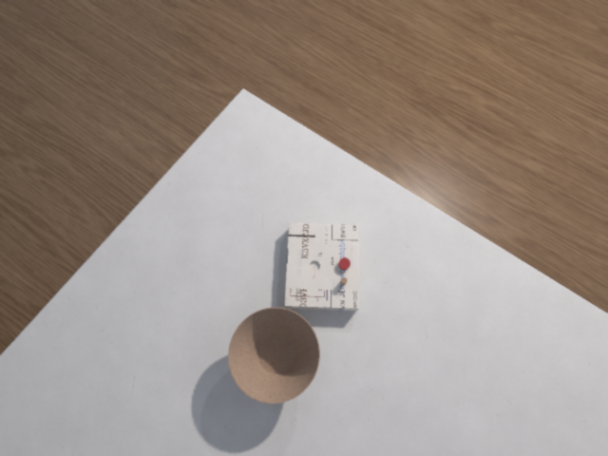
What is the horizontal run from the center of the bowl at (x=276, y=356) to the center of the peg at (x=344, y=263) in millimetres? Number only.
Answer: 150
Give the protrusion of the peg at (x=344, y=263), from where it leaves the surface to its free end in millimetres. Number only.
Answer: 8
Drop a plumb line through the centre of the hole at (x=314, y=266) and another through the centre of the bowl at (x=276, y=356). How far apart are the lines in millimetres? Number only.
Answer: 127
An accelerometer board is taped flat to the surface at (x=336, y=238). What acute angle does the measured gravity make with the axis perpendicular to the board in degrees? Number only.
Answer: 0
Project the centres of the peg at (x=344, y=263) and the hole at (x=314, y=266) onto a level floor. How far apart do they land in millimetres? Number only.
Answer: 41
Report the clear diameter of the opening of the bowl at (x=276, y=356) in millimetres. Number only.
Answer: 110
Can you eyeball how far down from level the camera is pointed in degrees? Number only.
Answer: 72
